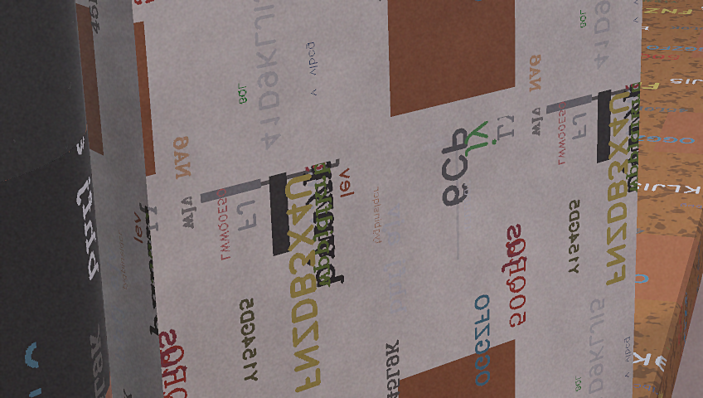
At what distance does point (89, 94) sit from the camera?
384mm

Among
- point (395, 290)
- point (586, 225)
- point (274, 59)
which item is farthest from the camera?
point (586, 225)

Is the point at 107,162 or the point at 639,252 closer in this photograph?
the point at 107,162

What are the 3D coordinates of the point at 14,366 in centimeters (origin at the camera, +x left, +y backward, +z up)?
(6.8, -32.7, -3.4)

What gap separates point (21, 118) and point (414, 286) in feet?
0.467

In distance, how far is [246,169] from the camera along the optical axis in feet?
1.264

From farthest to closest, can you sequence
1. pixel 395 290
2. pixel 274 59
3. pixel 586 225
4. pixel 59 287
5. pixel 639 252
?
1. pixel 639 252
2. pixel 586 225
3. pixel 395 290
4. pixel 274 59
5. pixel 59 287

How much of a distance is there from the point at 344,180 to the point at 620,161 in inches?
3.83

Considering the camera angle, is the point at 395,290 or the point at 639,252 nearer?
the point at 395,290

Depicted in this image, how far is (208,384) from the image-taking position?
0.395m

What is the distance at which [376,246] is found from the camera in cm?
41.5

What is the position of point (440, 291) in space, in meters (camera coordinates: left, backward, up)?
(-0.024, -0.433, -0.025)

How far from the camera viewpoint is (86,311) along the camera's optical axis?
346mm

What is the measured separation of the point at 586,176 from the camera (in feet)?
1.491

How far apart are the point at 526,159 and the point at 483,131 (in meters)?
0.019

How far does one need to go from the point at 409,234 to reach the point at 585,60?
0.071m

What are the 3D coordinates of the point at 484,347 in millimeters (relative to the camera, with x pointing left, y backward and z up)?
(-37, -448, -41)

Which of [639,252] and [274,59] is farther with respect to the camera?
[639,252]

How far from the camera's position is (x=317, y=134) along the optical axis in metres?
0.395

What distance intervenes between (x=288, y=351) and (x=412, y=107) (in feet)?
0.227

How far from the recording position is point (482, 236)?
17.19 inches

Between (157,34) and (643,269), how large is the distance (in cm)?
35.6

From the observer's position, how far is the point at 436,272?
43.0 cm
